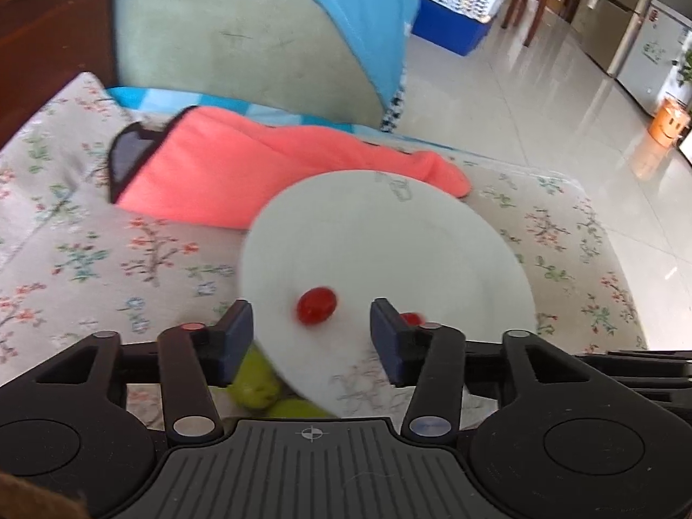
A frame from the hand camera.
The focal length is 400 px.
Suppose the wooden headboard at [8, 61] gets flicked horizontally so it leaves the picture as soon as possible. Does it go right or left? left
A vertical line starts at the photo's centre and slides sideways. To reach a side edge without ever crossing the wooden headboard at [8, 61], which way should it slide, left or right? right
